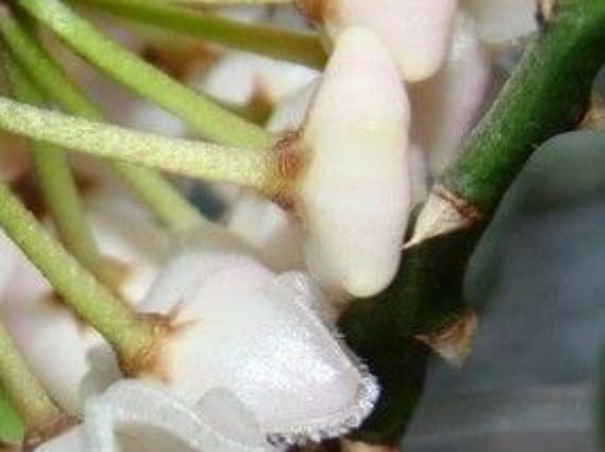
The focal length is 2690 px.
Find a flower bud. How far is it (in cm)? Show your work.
Position in the image: (355, 168)
Edges: (351, 296), (361, 26)
Span in pixels = √((361 - 351)² + (296 - 26)²) = 270 px
True span ≈ 1.1 cm
Distance = focal length · true span / span in pixels = 2690 · 1.1 / 270 = 11.0 cm
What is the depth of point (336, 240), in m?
0.11
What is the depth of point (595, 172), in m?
0.19
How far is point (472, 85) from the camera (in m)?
0.12
